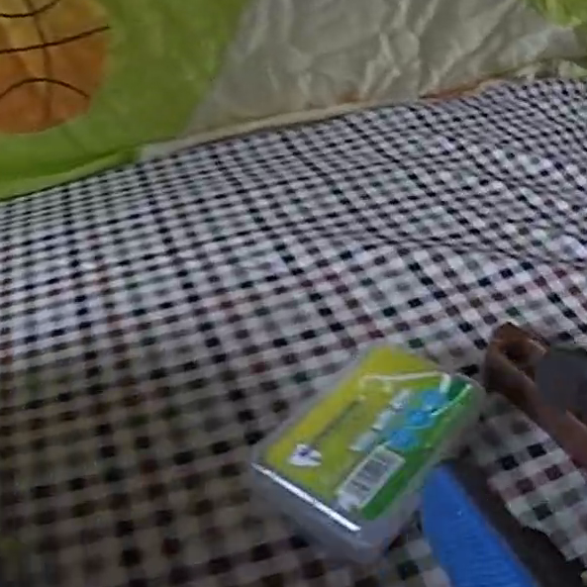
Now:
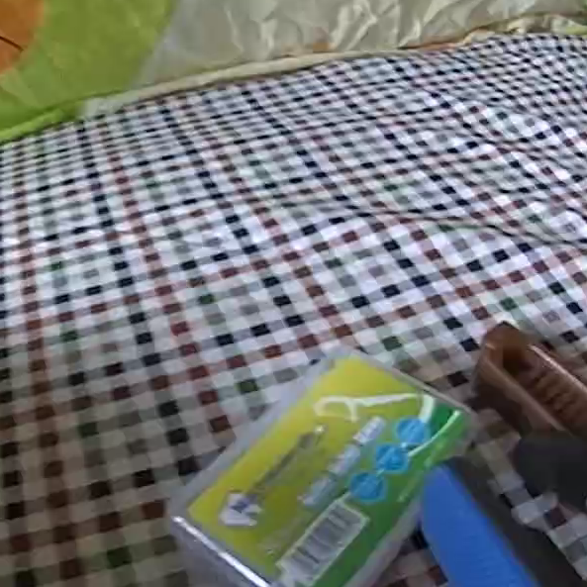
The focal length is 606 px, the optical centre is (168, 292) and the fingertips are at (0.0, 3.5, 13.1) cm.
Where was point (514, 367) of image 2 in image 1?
[517, 357]
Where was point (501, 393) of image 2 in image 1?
[506, 377]
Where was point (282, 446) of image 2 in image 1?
[334, 411]
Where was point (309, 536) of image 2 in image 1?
[359, 471]
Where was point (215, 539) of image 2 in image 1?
[285, 477]
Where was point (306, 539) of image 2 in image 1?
[357, 474]
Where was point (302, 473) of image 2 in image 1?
[351, 429]
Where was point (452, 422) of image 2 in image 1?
[466, 392]
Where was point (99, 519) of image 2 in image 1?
[184, 479]
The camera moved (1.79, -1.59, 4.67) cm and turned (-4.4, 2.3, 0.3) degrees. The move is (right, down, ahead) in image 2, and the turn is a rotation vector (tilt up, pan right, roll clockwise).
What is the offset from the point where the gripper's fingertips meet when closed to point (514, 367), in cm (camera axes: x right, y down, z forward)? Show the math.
In image 1: (517, 357)
Lens distortion: noticeable, but triangulation still works here
Without the rotation = (517, 357) rotated by (4.4, -2.3, -0.3) degrees = (484, 308)
Parallax in y = 308 - 367 = -59 px
Pixels from centre = 308 - 292 = 16 px
Depth = (focal length · move down - pixels from centre · move ahead) / parallax = (606 · (-1.59) - 16 · 4.67) / (-59) = (-963.54 - 74.72) / (-59) = -1038.26 / (-59) = 17.6 cm
Right of the camera ≈ 11.4 cm
Down from the camera ≈ 2.5 cm
From the fingertips = (right, down, depth) - fingertips = (11.4, 2.5, 17.6) - (0.0, 3.5, 13.1) = (11.4, -1.0, 4.5) cm
If I closed now, would that point be between the fingertips? no
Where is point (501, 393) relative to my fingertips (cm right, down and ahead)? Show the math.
In image 1: (506, 377)
Lens distortion: noticeable, but triangulation still works here
Without the rotation = (506, 377) rotated by (4.4, -2.3, -0.3) degrees = (473, 327)
Parallax in y = 327 - 393 = -66 px
Pixels from centre = 327 - 292 = 35 px
Depth = (focal length · move down - pixels from centre · move ahead) / parallax = (606 · (-1.59) - 35 · 4.67) / (-66) = (-963.54 - 163.45) / (-66) = -1126.99 / (-66) = 17.1 cm
Right of the camera ≈ 10.6 cm
Down from the camera ≈ 3.2 cm
From the fingertips = (right, down, depth) - fingertips = (10.6, 3.2, 17.1) - (0.0, 3.5, 13.1) = (10.6, -0.3, 4.0) cm
If I closed now, would that point be between the fingertips? no
